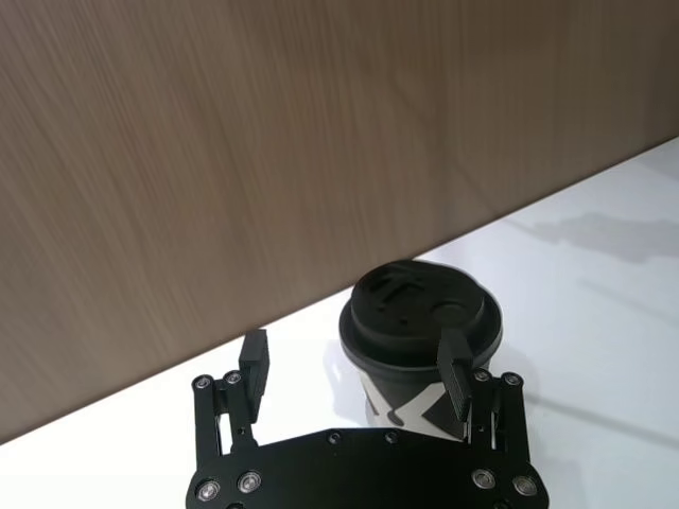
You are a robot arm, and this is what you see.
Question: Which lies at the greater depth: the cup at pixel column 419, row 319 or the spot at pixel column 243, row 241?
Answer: spot at pixel column 243, row 241

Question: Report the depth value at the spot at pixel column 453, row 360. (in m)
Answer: 0.159

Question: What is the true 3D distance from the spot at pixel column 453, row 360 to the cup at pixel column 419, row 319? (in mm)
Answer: 41

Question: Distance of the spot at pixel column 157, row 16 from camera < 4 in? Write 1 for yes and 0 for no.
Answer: 0

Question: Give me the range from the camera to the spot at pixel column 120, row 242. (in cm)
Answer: 31.8

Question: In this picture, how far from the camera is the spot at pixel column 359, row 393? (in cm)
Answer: 30.0

